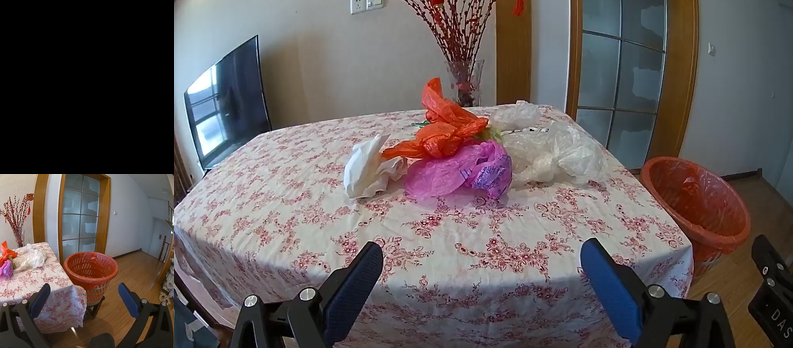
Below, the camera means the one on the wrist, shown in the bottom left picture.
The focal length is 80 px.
Of the orange-lined basket bin at pixel (90, 270) and the spot at pixel (141, 203), the one with the larger depth is the spot at pixel (141, 203).
The depth of the spot at pixel (87, 296) is 0.39 meters.
Of the spot at pixel (81, 206) and the spot at pixel (53, 240), the camera is farther from the spot at pixel (81, 206).
